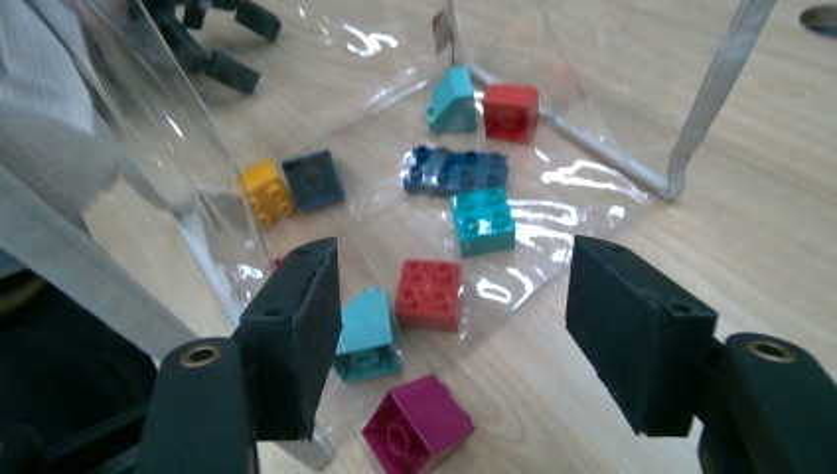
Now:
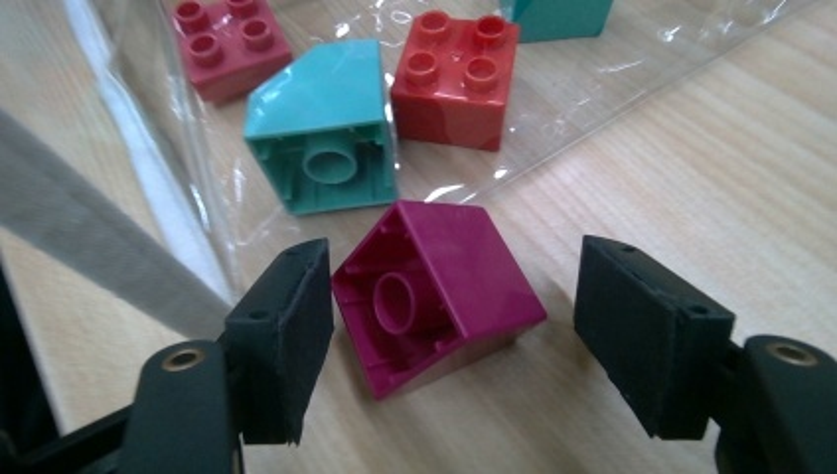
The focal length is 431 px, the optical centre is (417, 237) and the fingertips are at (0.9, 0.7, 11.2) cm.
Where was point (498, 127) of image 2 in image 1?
[455, 324]
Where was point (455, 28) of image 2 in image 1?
[425, 271]
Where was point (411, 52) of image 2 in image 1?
[403, 288]
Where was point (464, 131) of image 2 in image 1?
[437, 326]
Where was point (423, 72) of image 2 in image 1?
[410, 301]
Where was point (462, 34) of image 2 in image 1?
[430, 275]
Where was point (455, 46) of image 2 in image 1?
[426, 283]
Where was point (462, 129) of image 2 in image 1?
[436, 325]
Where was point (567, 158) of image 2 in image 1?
[497, 333]
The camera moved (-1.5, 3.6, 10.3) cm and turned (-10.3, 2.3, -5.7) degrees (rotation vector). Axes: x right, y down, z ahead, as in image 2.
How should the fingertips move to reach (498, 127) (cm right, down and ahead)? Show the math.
In image 1: (455, 324)
Lens distortion: small
Without the rotation = (455, 324) rotated by (10.3, -2.3, 5.7) degrees = (432, 248)
Shift in y = 248 − 127 = 121 px
Pixels from centre = 248 − 237 = 11 px
Depth = (focal length × move down − pixels from centre × move ahead) / shift = (431 × 3.6 − 11 × 10.3) / 121 = (1551.6 − 113.3) / 121 = 1438.3 / 121 = 11.9 cm
Right of the camera = (x − centre x) × depth / focal length = (498 − 417) × 11.9 / 431 = 2.2 cm
Down from the camera = (y − centre y) × depth / focal length = (127 − 237) × 11.9 / 431 = -3.0 cm
From the fingertips = (right, down, depth) − fingertips = (2.2, -3.0, 11.9) − (0.9, 0.7, 11.2) = (1.3, -3.7, 0.7) cm
Between the fingers? no
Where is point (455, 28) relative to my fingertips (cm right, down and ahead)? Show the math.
In image 1: (425, 271)
Lens distortion: small
Without the rotation = (425, 271) rotated by (10.3, -2.3, 5.7) degrees = (408, 193)
Shift in y = 193 − 28 = 165 px
Pixels from centre = 193 − 237 = -44 px
Depth = (focal length × move down − pixels from centre × move ahead) / shift = (431 × 3.6 − (-44) × 10.3) / 165 = (1551.6 − (-453.2)) / 165 = 2004.8 / 165 = 12.2 cm
Right of the camera = (x − centre x) × depth / focal length = (455 − 417) × 12.2 / 431 = 1.1 cm
Down from the camera = (y − centre y) × depth / focal length = (28 − 237) × 12.2 / 431 = -5.9 cm
From the fingertips = (right, down, depth) − fingertips = (1.1, -5.9, 12.2) − (0.9, 0.7, 11.2) = (0.2, -6.6, 1.0) cm
Between the fingers? no
